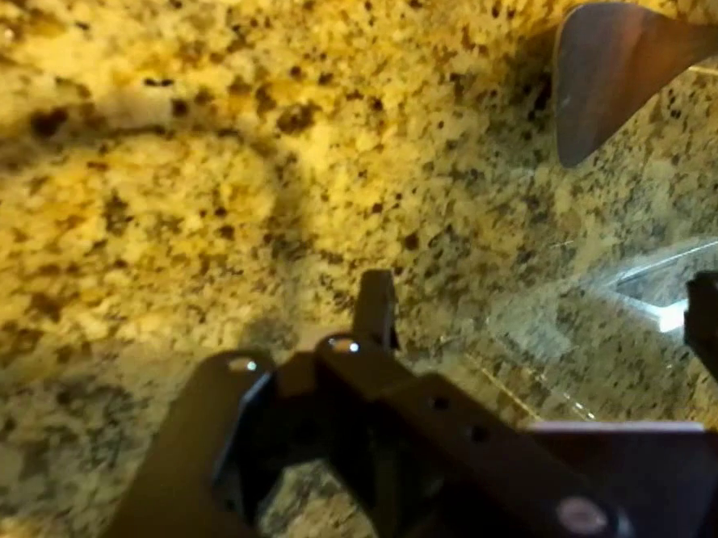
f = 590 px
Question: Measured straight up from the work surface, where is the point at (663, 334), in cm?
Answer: 0

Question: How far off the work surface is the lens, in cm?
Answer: 22

